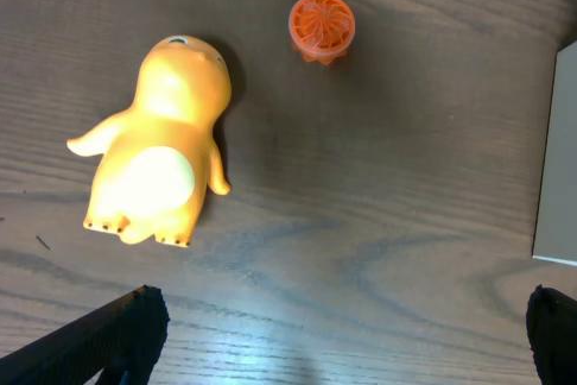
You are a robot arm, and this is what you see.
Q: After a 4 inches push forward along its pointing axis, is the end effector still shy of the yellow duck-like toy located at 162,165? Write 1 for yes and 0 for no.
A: 1
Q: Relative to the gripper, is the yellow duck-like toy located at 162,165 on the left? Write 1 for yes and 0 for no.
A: 1
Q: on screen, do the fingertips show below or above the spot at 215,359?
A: above
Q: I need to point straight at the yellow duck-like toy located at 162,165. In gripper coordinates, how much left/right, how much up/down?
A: 4.3 inches left, 1.0 inches down
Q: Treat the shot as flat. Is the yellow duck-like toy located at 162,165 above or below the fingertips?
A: above
